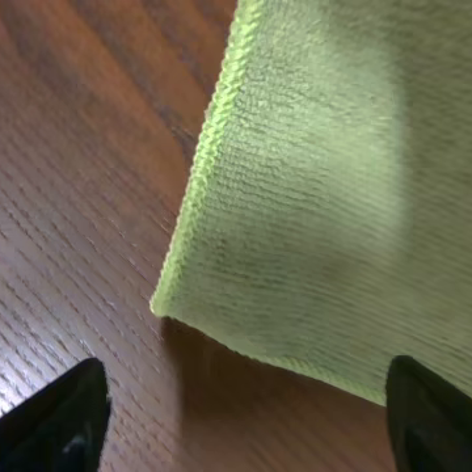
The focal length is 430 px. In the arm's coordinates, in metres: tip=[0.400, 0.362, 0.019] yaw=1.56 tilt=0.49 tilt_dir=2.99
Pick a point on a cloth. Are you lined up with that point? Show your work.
Cloth: pixel (421, 218)
Spot straight below the gripper: (234, 361)
Offset right in the image ≈ 0.054 m
Offset up in the image ≈ 0.042 m
Image right, in the arm's axes = (cos(yaw), sin(yaw)) = (cos(1.56), sin(1.56)) = (0.011, 1.000)
Image up, in the arm's axes = (-sin(yaw), cos(yaw)) = (-1.000, 0.011)
Move = offset right · image right + offset up · image up = 0.054 · (0.011, 1.000) + 0.042 · (-1.000, 0.011) = (-0.041, 0.054) m
Goal = tip + move = (0.400, 0.362) + (-0.041, 0.054) = (0.359, 0.416) m
Length of the move = √((-0.041)² + 0.054²) = 0.068 m
Lined up (within 0.02 m)? 0.068 ≥ 0.02, so no
